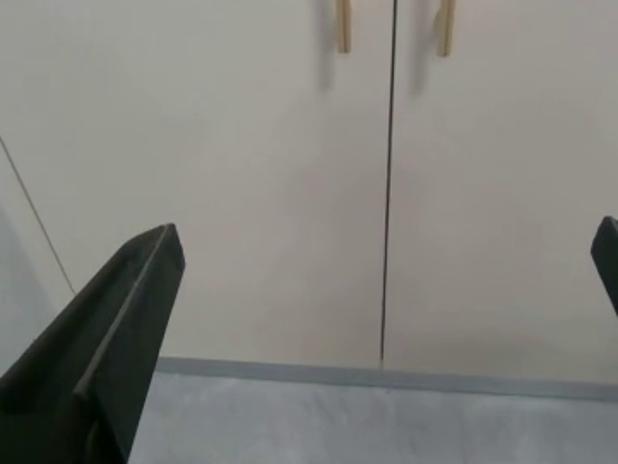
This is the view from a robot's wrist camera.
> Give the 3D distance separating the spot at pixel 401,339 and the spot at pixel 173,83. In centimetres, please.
38.0 cm
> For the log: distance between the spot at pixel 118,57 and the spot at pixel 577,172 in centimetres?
40.3 cm
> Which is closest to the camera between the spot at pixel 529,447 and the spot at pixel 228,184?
the spot at pixel 228,184
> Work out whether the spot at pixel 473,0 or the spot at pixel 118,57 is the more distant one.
the spot at pixel 118,57
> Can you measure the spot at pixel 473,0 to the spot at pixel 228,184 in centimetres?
26.8 cm
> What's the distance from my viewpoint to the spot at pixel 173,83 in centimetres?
48.2 cm
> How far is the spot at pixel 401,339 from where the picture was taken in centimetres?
65.7 cm
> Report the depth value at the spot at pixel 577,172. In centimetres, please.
48.1 cm
